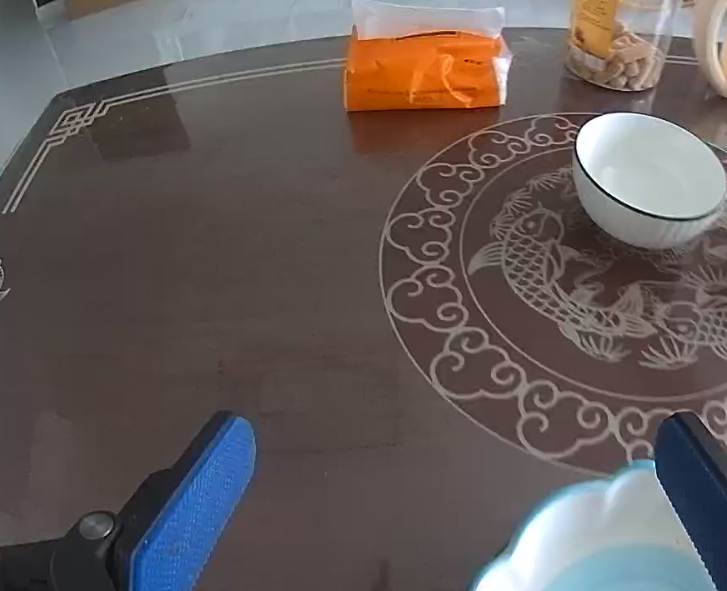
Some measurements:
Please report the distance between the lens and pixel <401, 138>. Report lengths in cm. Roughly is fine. approx. 42 centimeters
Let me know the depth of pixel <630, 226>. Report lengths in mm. approx. 281 millimeters
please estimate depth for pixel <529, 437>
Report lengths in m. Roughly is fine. approx. 0.26 meters
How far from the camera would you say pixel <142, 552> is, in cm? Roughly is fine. approx. 7 centimeters
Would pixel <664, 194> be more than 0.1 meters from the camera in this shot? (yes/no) yes
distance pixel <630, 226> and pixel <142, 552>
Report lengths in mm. approx. 301 millimeters
